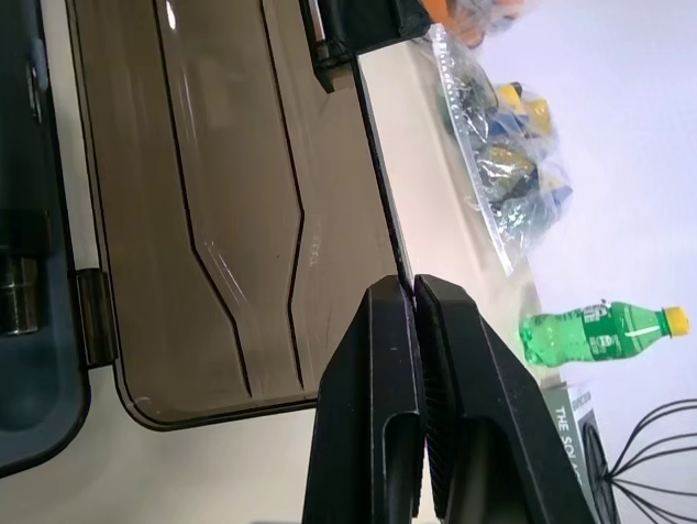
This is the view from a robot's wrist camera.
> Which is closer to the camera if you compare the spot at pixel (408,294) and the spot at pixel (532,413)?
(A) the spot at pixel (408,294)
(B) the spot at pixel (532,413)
(B) the spot at pixel (532,413)
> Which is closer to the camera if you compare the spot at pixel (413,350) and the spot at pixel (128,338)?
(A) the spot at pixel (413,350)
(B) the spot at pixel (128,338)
(A) the spot at pixel (413,350)
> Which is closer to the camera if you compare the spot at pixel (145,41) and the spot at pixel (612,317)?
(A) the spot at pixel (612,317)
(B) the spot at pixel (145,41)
(B) the spot at pixel (145,41)
